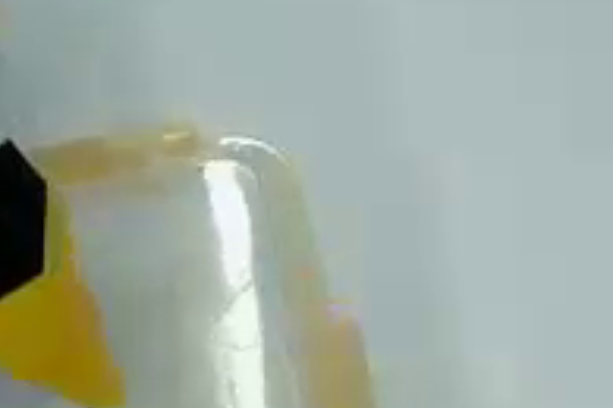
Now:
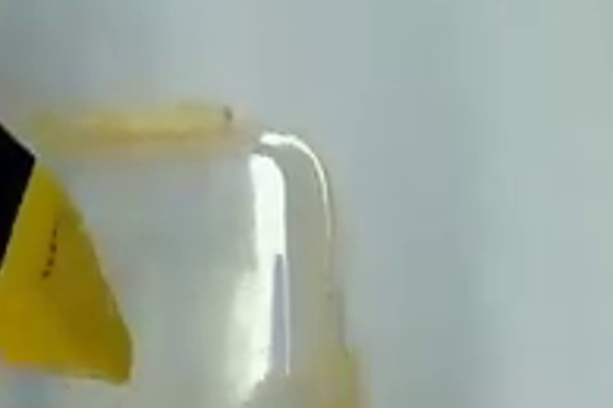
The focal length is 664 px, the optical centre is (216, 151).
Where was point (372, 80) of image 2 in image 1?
[321, 86]
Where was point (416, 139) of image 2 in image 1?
[371, 135]
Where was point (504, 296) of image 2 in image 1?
[481, 270]
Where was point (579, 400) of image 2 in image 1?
[574, 359]
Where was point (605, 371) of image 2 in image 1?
[594, 328]
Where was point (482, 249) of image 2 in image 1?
[452, 229]
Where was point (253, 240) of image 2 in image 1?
[225, 251]
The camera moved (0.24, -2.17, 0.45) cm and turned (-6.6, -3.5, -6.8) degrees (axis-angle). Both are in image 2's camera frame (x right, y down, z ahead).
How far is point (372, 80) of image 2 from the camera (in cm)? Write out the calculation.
Same point in image 1: (321, 86)
Lens distortion: small
Without the rotation = (321, 86) rotated by (6.6, 3.5, 6.8) degrees = (377, 22)
Parallax in y = 22 - 80 = -58 px
Pixels from centre = 22 - 151 = -129 px
Depth = (focal length * move down - pixels from centre * move ahead) / parallax = (664 * (-2.17) - (-129) * 0.45) / (-58) = (-1440.88 - (-58.05)) / (-58) = -1382.83 / (-58) = 23.8 cm
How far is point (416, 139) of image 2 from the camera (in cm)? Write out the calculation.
Same point in image 1: (371, 135)
Lens distortion: too large to triangulate
Depth by eye ≈ 23.5 cm
